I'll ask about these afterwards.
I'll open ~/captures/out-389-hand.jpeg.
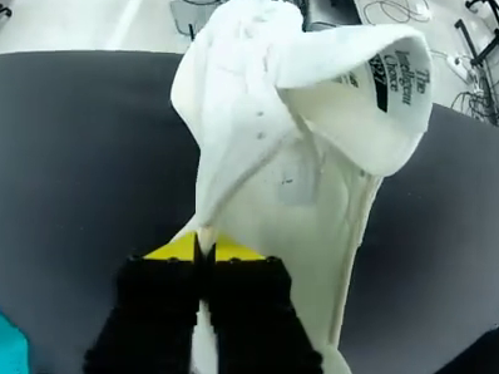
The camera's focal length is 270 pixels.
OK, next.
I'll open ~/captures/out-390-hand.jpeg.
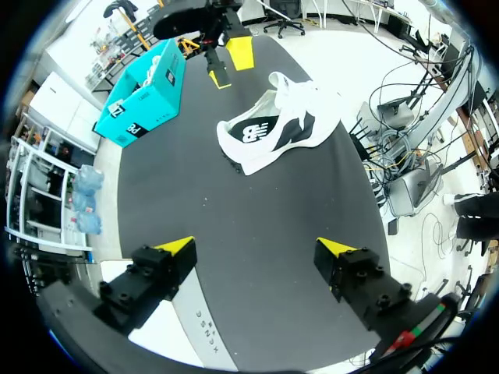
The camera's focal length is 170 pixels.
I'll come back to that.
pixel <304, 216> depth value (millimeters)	298
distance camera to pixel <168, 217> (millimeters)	356
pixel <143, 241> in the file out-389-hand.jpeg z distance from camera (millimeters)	246
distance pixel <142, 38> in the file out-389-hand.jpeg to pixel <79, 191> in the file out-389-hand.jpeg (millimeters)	1174
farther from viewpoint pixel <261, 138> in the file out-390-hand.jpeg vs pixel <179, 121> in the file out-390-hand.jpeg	pixel <179, 121> in the file out-390-hand.jpeg
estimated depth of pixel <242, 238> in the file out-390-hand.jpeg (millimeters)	310
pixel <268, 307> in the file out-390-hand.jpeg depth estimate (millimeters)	261
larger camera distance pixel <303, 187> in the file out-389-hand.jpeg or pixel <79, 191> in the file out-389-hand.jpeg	pixel <79, 191> in the file out-389-hand.jpeg
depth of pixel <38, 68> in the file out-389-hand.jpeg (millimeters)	271
